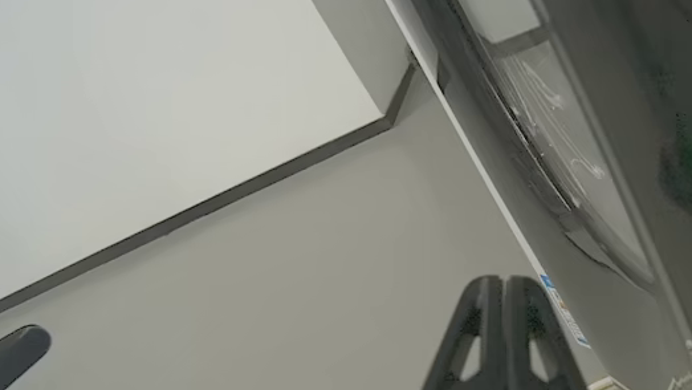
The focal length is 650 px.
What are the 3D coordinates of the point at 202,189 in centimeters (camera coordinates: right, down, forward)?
(-37.9, -1.7, 187.4)

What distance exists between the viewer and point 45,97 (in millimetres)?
1961

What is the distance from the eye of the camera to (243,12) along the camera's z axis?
1.625 m

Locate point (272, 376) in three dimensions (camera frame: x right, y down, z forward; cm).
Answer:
(-10.6, 27.3, 102.2)

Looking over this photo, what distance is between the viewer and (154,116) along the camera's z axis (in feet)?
6.196

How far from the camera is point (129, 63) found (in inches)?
72.05

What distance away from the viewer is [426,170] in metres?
1.342

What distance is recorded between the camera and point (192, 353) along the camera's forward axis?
4.071 feet

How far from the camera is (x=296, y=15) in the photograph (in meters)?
1.556

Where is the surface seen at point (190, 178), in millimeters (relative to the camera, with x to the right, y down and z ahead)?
(-410, -46, 1877)

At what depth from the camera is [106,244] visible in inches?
80.47

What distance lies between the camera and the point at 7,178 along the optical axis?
211.9 centimetres
